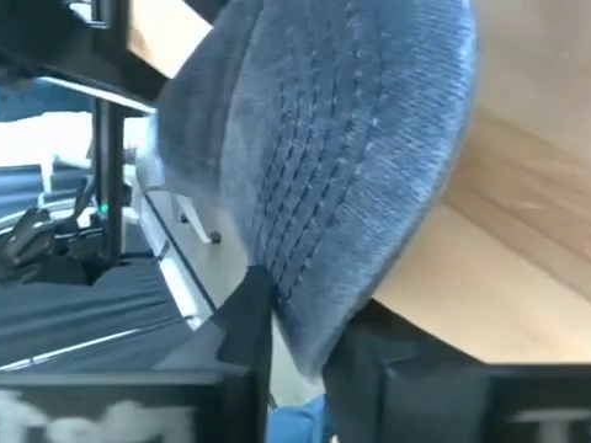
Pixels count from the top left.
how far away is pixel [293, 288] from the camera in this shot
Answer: 95 millimetres.
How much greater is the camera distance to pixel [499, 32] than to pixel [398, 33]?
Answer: 41 millimetres.
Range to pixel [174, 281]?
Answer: 2568 millimetres.
